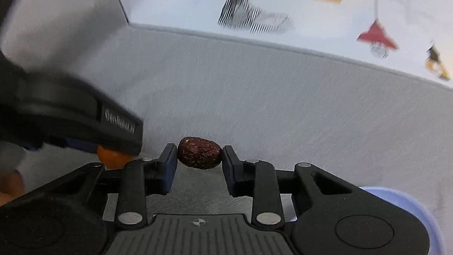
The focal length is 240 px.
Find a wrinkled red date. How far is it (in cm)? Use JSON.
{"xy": [199, 157], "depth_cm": 13.3}
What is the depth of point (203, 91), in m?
0.282
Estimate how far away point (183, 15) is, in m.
0.395
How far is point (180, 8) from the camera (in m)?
0.407
